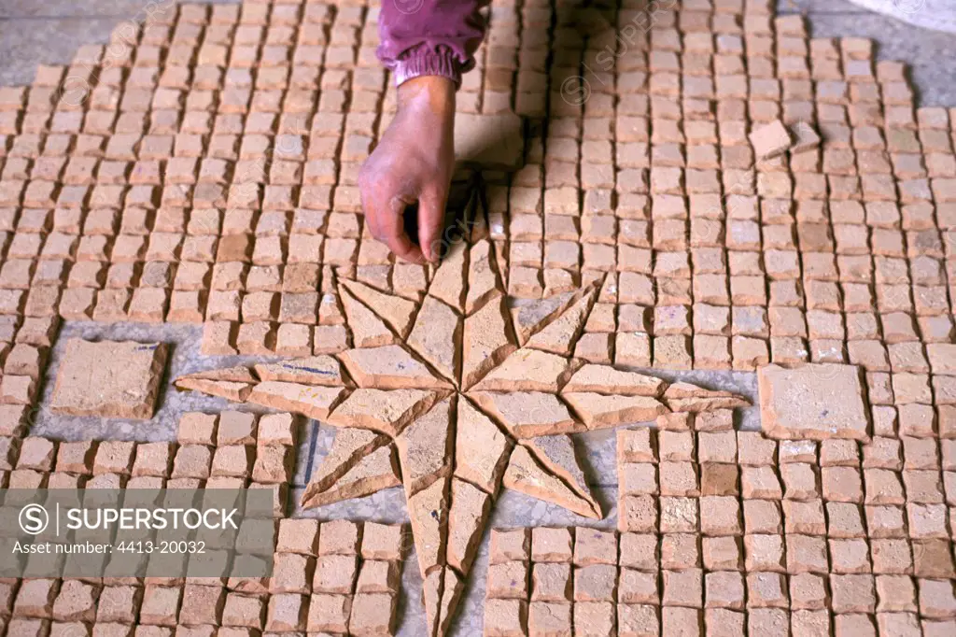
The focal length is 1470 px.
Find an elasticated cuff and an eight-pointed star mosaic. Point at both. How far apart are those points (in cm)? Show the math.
Elasticated cuff: pixel (428, 66), depth ≈ 144.9 cm
Eight-pointed star mosaic: pixel (459, 405), depth ≈ 137.1 cm
Gap in the image plane ≈ 33.2 cm
Depth gap = 144.9 − 137.1 = 7.8 cm
Distance = √(gap in the image plane² + depth gap²) = √(33.2² + 7.8²) = 34.1 cm
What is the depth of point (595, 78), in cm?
158.8
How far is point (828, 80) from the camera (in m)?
1.579
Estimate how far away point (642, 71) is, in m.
1.589
